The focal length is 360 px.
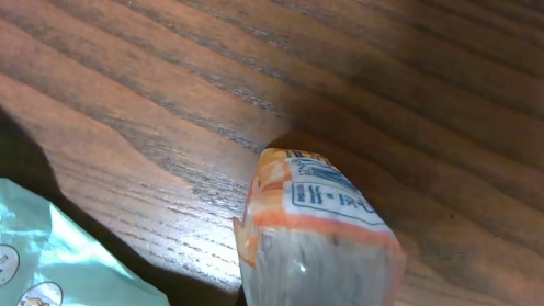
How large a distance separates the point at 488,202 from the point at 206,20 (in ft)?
0.367

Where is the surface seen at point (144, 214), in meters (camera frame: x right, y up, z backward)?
(-0.044, -0.021, -0.127)

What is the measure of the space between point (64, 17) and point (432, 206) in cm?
13.9

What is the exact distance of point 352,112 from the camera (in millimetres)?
116

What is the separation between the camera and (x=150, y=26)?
121 millimetres

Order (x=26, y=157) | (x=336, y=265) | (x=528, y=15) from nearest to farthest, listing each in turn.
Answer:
(x=336, y=265), (x=528, y=15), (x=26, y=157)

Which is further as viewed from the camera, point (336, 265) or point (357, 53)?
point (357, 53)

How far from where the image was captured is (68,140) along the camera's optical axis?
127mm

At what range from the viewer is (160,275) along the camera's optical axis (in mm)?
128

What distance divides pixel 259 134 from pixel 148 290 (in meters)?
0.065

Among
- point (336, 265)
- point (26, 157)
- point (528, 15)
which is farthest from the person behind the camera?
point (26, 157)

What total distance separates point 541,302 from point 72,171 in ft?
0.553

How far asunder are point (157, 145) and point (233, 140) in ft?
0.086

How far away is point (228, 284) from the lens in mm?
126

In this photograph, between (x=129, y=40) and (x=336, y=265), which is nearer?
(x=336, y=265)

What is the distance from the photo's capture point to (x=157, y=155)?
0.124 meters

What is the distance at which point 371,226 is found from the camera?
69mm

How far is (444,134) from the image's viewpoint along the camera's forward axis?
0.114 meters

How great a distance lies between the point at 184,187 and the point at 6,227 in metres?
0.054

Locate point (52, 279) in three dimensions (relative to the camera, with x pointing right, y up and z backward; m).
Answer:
(-0.069, -0.040, -0.116)

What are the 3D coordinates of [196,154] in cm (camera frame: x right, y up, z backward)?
(-2.5, 0.0, -12.3)

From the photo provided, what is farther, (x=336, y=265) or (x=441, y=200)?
(x=441, y=200)

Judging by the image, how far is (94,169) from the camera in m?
0.127
